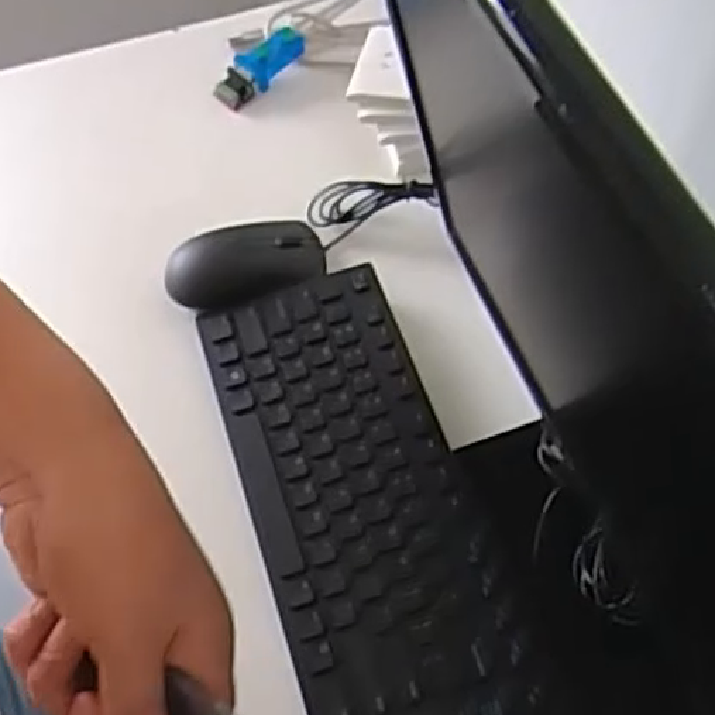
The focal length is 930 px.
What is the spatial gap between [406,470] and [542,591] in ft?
0.353

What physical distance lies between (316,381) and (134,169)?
26.9 centimetres

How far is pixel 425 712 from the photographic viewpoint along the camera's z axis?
1.577ft

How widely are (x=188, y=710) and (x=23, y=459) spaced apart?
0.352 feet

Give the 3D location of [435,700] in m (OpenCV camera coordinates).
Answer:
(0.041, 0.180, 0.484)

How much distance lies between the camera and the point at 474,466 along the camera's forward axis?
561 millimetres

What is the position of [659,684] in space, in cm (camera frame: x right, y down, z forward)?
(15.5, 16.8, 47.2)

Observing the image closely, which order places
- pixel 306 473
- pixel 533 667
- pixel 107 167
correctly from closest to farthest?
1. pixel 533 667
2. pixel 306 473
3. pixel 107 167

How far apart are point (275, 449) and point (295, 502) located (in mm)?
39

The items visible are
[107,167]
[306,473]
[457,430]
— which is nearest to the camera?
[306,473]

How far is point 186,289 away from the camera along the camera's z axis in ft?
2.135

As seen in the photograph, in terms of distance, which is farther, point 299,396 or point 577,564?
point 299,396

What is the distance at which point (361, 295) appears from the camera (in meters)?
0.633

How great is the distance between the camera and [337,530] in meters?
0.542

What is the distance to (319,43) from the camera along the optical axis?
2.620 feet

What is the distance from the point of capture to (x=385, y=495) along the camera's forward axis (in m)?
0.550

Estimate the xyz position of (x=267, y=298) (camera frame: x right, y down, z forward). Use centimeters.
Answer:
(-6.1, -4.0, 63.3)

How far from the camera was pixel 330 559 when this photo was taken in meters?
0.533

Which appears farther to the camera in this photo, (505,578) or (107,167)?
(107,167)

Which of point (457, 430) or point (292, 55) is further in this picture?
point (292, 55)

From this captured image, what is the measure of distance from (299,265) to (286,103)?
0.203m

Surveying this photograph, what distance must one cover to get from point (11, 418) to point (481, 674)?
0.292 m

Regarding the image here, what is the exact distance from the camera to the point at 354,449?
56.9 centimetres
